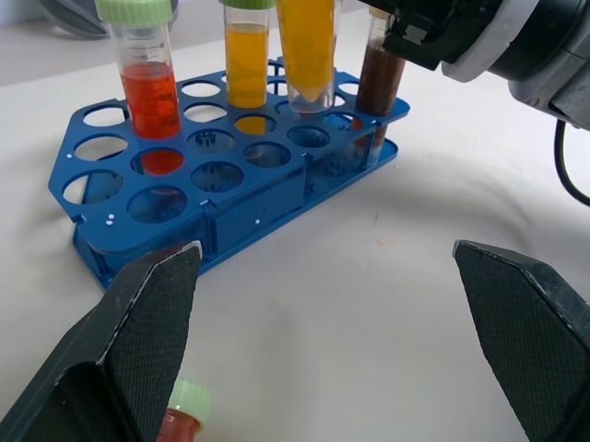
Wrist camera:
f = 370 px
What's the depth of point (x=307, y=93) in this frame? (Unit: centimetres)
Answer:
I'd estimate 22.2 cm.
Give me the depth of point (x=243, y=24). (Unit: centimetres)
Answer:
22.4 cm or so.
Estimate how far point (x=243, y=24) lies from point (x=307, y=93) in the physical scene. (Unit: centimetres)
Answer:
Best guess: 5.9 cm.
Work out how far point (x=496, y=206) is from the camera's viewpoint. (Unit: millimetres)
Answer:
It's about 266 mm away.
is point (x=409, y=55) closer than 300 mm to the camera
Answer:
yes
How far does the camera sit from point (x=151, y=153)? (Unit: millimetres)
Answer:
It's roughly 214 mm from the lens.
